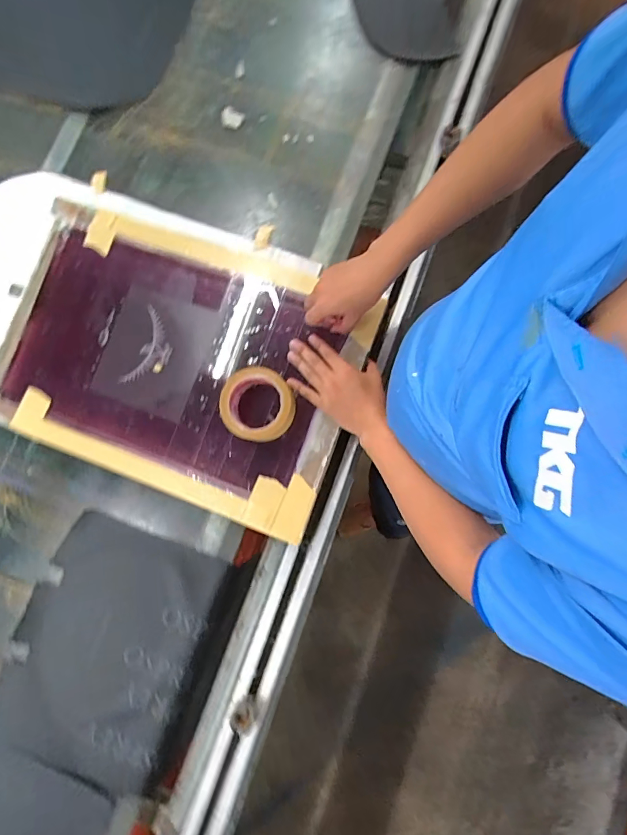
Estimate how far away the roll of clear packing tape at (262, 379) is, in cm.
62.8
